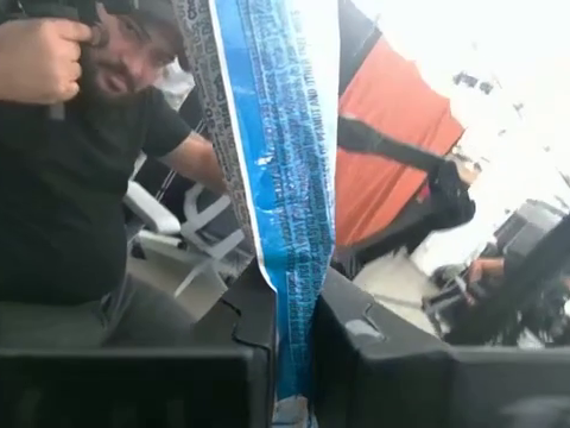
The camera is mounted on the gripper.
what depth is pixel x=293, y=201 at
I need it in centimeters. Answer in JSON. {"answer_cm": 7.8}
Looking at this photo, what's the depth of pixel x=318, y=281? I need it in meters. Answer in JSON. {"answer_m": 0.084}
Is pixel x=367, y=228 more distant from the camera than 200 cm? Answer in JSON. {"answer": true}
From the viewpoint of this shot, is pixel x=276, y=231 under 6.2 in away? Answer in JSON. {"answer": true}
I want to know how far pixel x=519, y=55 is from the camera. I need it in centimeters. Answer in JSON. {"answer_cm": 346.8}
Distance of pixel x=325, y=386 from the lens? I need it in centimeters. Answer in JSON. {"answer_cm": 8.1}
